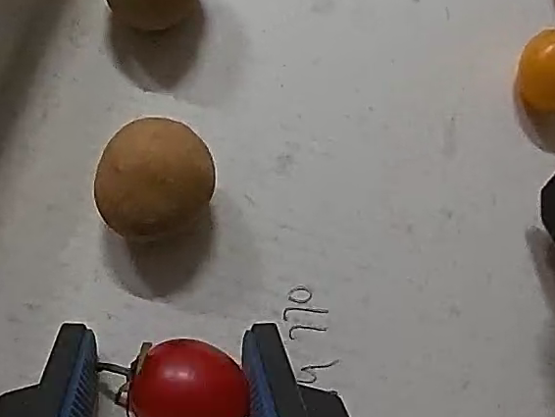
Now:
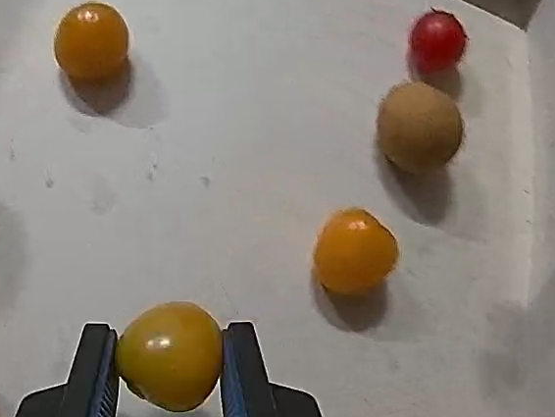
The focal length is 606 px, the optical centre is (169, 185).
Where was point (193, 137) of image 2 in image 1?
out of view
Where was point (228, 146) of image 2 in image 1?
out of view
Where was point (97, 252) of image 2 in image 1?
[318, 49]
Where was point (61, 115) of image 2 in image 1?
out of view
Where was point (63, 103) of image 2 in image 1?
out of view
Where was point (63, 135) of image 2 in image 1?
out of view
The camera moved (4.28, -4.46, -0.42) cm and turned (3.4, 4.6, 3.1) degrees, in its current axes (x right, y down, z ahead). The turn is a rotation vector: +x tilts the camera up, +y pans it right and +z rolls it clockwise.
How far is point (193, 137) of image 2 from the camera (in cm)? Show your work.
Match in image 1: out of view, so can't triangulate
Estimated depth ≈ 16.9 cm
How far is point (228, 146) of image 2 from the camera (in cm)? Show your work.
Match in image 1: out of view, so can't triangulate
Estimated depth ≈ 16.9 cm
